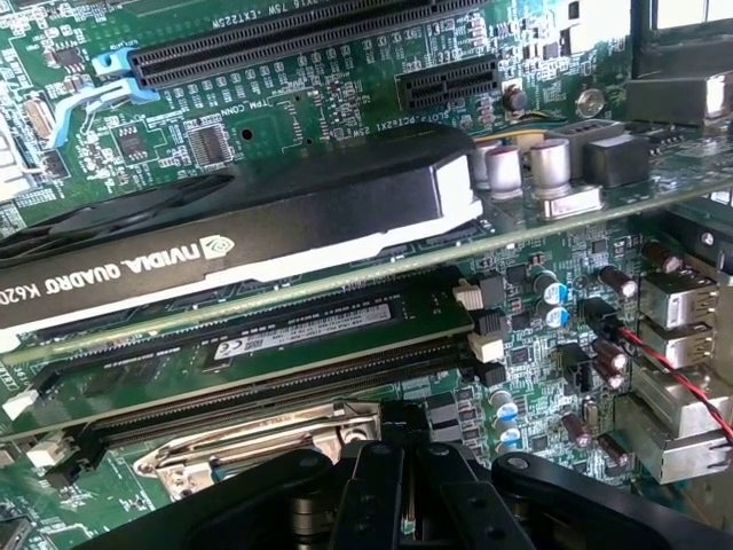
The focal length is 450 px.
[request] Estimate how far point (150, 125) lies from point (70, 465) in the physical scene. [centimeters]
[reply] 11.4
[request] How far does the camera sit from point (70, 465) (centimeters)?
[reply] 14.8
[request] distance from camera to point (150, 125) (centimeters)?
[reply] 12.2
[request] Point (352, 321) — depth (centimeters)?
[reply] 13.2
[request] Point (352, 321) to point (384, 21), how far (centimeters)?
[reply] 7.9
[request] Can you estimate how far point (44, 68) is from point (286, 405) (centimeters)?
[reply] 12.2
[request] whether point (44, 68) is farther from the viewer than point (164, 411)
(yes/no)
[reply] No.
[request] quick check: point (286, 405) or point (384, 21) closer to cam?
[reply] point (384, 21)
